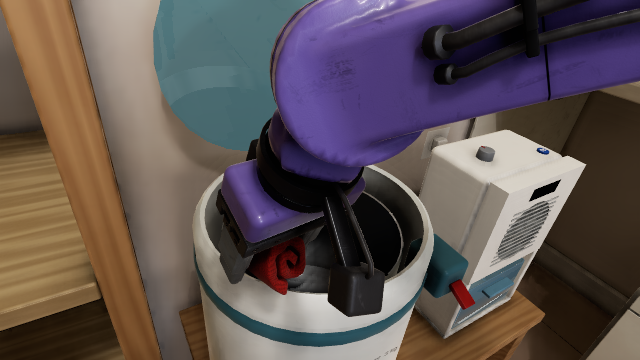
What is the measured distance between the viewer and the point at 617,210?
4.101ft

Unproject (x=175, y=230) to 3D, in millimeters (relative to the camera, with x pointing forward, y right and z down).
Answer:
(692, -271, 95)

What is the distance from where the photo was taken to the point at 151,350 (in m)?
0.362

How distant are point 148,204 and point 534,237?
2.408 feet

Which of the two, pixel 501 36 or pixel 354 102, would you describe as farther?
pixel 354 102

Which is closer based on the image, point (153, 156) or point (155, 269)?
point (153, 156)

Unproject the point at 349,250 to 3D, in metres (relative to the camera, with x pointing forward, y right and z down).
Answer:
(0.211, 0.017, 0.040)

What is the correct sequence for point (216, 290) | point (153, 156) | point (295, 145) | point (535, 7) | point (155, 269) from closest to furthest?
point (535, 7) < point (295, 145) < point (216, 290) < point (153, 156) < point (155, 269)

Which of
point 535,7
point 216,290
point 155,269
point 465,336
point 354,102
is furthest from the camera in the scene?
point 465,336

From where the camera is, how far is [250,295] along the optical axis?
391mm

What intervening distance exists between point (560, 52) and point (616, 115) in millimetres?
1388

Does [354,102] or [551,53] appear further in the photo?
[354,102]

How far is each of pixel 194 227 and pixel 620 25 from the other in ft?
1.460

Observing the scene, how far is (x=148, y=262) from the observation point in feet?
2.288

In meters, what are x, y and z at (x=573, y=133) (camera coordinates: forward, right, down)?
(1.316, 0.906, -0.166)

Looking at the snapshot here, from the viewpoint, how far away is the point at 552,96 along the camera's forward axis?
0.458ft

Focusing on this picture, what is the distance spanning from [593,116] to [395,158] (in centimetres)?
82.7

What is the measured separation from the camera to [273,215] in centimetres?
22.9

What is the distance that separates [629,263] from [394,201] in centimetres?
116.1

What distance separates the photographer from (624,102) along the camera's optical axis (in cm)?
116.8

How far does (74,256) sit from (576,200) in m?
1.555

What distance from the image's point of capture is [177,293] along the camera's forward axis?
2.545 feet

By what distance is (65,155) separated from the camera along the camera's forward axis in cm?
23.3
